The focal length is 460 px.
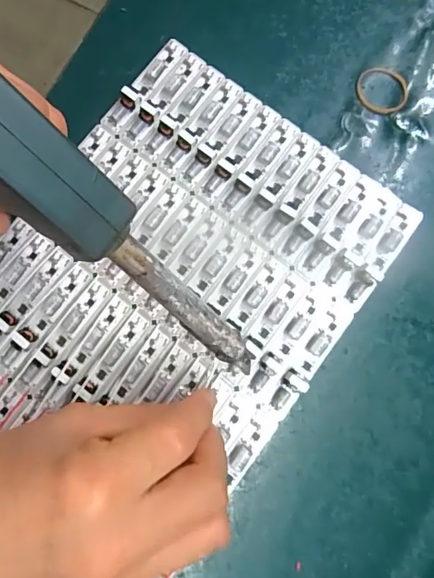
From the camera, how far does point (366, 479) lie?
10.77 inches

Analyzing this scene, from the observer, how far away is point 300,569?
270 millimetres

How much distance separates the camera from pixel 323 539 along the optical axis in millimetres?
271

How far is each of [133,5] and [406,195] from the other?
21.5 centimetres

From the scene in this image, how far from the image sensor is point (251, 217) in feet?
0.897

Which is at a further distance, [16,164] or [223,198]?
[223,198]

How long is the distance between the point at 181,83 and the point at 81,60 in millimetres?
67

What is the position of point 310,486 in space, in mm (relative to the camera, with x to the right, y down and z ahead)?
(49, 103, 270)

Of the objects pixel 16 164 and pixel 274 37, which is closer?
pixel 16 164

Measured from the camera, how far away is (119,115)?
269 mm

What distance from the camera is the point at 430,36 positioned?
0.947 ft

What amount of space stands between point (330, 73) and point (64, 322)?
0.227 metres

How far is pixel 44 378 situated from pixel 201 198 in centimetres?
13.9

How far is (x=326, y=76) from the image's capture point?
284 mm

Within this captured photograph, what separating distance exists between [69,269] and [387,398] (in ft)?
0.646

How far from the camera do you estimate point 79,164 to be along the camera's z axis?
0.150 m

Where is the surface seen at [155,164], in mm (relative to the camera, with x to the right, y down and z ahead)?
(-38, -79, 273)

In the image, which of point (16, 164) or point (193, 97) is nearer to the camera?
point (16, 164)

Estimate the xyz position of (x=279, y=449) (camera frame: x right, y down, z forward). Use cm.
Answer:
(3.3, 8.6, 27.3)

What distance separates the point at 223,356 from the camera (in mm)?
214

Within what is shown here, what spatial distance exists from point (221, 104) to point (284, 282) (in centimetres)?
11.8
